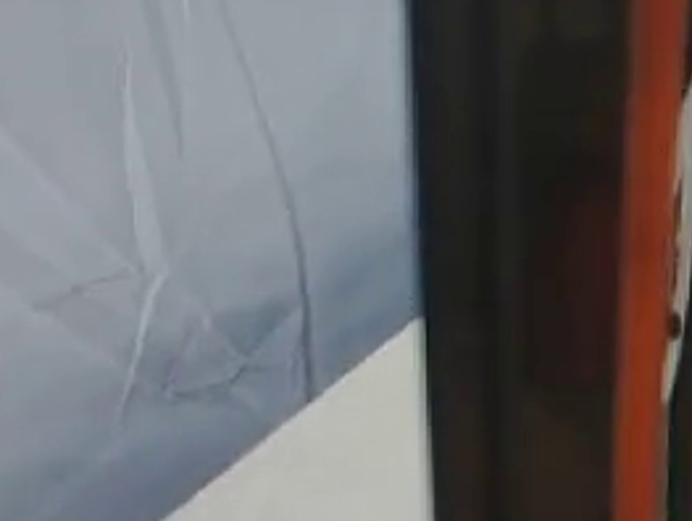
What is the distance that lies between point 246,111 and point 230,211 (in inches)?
1.92

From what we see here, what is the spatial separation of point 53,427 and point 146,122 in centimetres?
15.4

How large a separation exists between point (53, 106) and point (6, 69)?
24 millimetres

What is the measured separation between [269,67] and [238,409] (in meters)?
0.177

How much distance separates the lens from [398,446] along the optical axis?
22.39 inches

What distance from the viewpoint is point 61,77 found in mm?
571

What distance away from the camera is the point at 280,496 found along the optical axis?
22.95 inches

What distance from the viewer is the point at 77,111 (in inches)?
22.83

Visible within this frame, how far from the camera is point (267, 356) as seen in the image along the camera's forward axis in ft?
2.182

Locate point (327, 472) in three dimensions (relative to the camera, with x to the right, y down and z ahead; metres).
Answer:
(-0.008, 0.094, 0.578)

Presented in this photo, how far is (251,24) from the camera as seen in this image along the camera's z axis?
593mm

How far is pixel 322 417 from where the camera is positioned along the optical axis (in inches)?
23.95

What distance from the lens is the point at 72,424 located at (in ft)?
2.094

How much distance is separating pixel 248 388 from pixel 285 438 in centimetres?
6.4

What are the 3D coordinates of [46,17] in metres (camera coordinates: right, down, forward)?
(-0.120, -0.098, 0.558)

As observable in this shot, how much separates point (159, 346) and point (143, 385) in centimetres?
2.2

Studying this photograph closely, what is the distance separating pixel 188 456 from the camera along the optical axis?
2.197ft

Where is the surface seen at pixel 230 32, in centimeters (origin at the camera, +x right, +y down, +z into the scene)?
(-5.0, -10.0, 59.1)
